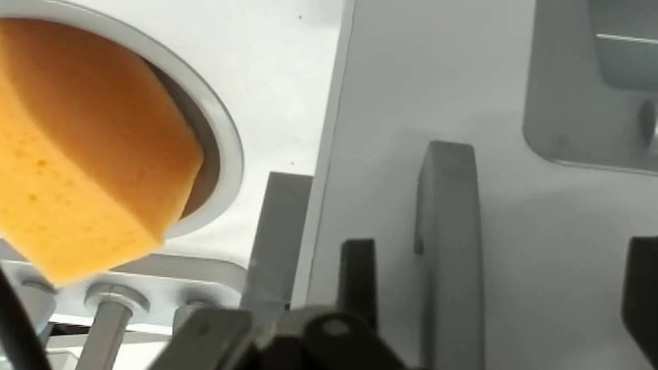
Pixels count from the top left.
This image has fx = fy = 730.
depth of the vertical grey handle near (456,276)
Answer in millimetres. Somewhere near 160 millimetres.
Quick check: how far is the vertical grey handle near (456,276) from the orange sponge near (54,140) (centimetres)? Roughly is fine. 20 centimetres
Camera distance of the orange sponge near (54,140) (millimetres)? The orange sponge near (54,140) sits about 305 millimetres away.
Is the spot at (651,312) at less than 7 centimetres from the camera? no
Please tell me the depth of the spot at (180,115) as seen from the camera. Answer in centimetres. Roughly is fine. That's 35 centimetres.
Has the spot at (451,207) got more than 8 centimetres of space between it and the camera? yes
